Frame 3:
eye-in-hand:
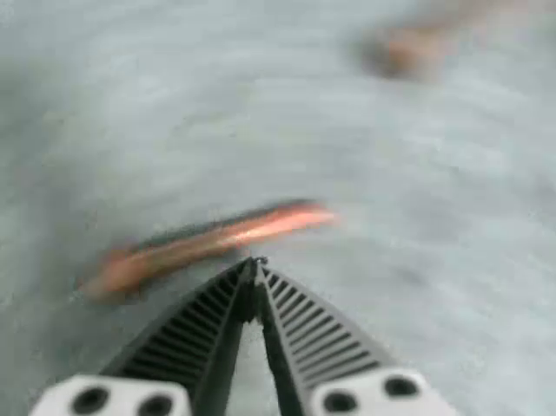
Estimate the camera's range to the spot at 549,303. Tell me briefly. Roughly 12.5 cm from the viewpoint.
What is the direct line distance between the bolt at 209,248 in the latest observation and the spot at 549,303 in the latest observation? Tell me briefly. About 11.2 cm apart.
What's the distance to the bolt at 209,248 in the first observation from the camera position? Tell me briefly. About 13.4 cm.
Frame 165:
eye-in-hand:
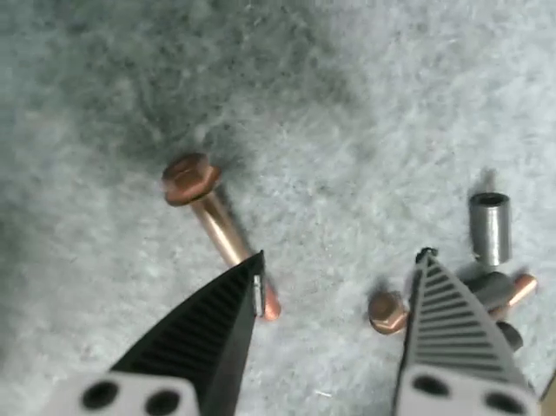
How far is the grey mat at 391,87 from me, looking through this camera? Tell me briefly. 16.4 cm.
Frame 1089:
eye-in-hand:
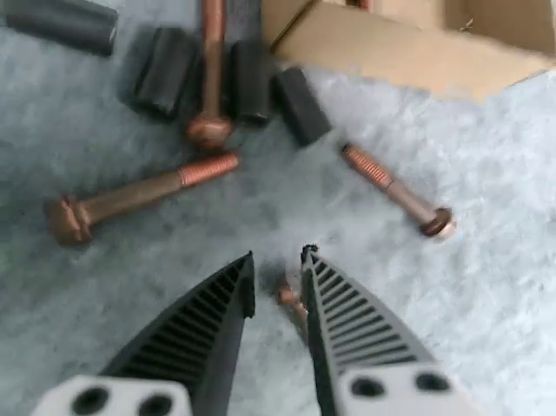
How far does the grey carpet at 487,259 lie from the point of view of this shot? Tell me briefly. Maybe 23.7 cm.
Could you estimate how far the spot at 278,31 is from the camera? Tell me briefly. Maybe 17.1 cm.
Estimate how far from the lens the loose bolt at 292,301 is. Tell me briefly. Around 16.9 cm.
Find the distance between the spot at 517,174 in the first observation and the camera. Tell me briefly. Estimated at 12.9 cm.
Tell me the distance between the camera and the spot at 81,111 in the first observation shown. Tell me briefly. Estimated at 14.3 cm.
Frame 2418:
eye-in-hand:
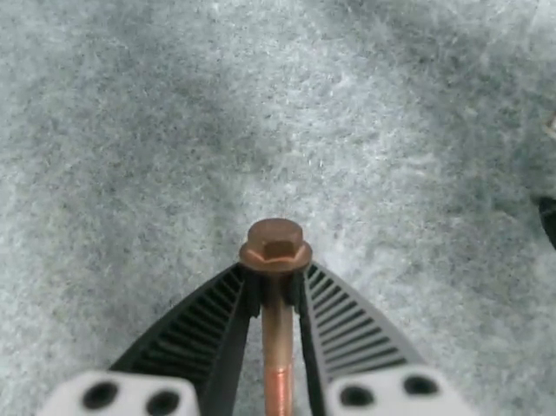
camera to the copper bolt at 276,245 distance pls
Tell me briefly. Close to 11.6 cm.
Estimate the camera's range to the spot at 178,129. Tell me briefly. Roughly 20.4 cm from the viewpoint.
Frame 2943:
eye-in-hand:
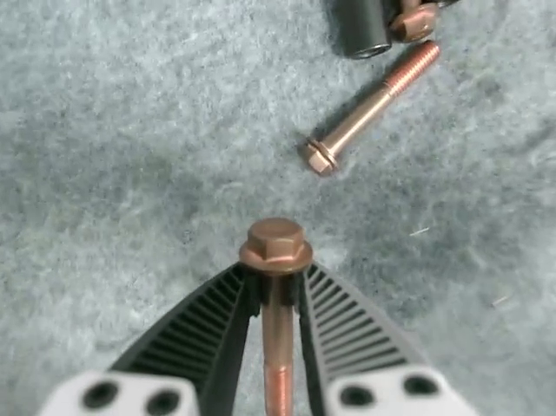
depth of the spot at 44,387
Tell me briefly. 21.2 cm from the camera.
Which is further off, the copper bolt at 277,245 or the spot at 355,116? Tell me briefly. The spot at 355,116.
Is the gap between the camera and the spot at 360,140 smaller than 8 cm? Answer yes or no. No
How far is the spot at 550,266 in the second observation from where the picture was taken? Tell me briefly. About 25.6 cm.
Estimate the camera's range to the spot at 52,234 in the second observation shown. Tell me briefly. Close to 12.2 cm.
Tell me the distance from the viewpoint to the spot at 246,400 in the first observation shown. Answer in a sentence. I'd say 13.2 cm.
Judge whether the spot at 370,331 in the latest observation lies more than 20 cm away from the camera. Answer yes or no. No
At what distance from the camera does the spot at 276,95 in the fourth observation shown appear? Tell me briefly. About 20.3 cm.
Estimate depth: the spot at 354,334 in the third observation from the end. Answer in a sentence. Its depth is about 8.6 cm.
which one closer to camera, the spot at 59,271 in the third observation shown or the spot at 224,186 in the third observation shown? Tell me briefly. The spot at 59,271 in the third observation shown.
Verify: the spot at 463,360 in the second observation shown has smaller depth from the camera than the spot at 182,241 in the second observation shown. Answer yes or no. Yes
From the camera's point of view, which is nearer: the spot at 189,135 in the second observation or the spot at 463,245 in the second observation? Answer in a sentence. Pretty sure it's the spot at 189,135 in the second observation.
